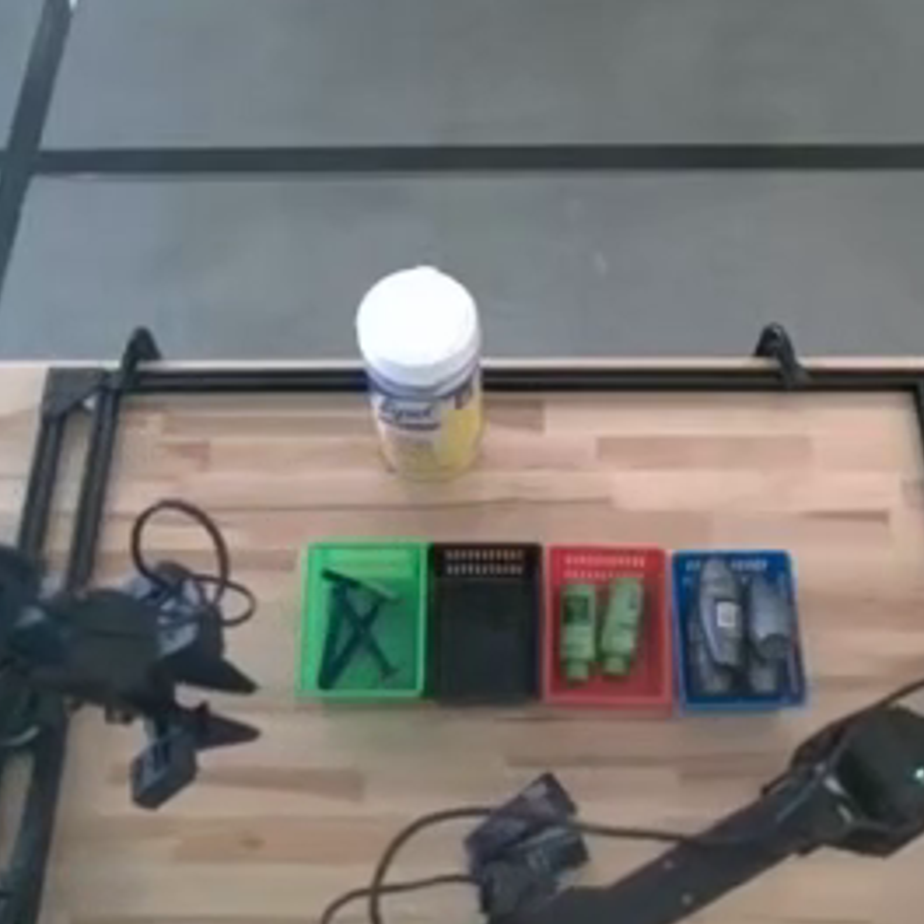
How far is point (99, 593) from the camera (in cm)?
68.7
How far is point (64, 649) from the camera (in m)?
0.667
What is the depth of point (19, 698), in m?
0.931
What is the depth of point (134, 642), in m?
0.697
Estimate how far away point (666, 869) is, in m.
0.702
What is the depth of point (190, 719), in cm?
78.5
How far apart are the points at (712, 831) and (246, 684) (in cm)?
37.8
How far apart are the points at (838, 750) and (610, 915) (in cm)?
19.1
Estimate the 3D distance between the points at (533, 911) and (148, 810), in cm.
27.4
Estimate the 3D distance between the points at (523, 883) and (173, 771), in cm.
29.4
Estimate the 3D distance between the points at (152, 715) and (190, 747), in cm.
4.7
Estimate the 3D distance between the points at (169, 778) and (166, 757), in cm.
1.4
